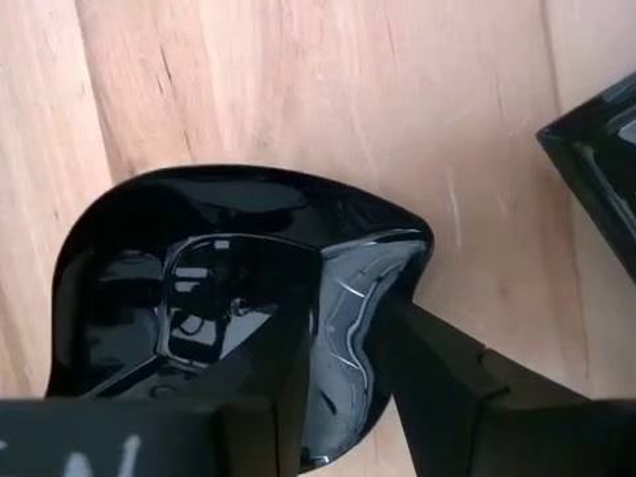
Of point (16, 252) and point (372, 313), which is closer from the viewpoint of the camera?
point (372, 313)

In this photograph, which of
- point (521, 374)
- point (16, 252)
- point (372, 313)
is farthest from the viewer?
point (16, 252)

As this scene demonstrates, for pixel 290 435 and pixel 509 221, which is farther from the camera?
pixel 509 221

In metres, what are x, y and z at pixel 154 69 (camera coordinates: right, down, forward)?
(-0.052, -0.054, 0.136)

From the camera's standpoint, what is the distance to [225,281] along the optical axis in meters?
0.113

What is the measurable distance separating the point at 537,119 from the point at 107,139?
0.430 ft

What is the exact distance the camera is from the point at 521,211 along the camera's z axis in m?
0.110

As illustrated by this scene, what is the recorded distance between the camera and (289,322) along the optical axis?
87 millimetres

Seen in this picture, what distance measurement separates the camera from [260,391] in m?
0.061

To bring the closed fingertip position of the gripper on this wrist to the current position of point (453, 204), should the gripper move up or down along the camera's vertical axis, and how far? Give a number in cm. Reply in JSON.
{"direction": "up", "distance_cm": 2.9}

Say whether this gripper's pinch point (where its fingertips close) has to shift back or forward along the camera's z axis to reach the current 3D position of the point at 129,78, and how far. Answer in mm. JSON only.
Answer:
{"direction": "forward", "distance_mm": 29}

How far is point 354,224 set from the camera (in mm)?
108

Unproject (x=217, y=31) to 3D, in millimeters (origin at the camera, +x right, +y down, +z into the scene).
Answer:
(-30, -62, 127)

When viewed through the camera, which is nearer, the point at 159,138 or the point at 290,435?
the point at 290,435

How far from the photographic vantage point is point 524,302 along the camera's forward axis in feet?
0.368

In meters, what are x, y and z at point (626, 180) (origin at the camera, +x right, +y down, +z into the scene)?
(0.066, -0.012, 0.093)

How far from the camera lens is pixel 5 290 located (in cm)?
16.9

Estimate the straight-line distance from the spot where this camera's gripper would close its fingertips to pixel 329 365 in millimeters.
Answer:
14

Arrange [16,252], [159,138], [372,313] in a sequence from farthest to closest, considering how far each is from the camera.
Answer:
[16,252], [159,138], [372,313]

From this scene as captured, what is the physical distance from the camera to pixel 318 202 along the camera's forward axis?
11.1 centimetres

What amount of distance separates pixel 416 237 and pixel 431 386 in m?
0.043

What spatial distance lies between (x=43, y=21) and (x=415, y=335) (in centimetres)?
16.1

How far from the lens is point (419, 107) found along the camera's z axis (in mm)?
114

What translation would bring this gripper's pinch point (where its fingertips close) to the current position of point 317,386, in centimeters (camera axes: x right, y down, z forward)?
(-0.8, 1.8, 0.2)

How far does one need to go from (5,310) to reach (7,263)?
0.020 meters

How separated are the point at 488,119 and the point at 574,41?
0.025 metres

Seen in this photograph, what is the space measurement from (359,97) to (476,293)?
2.43 inches
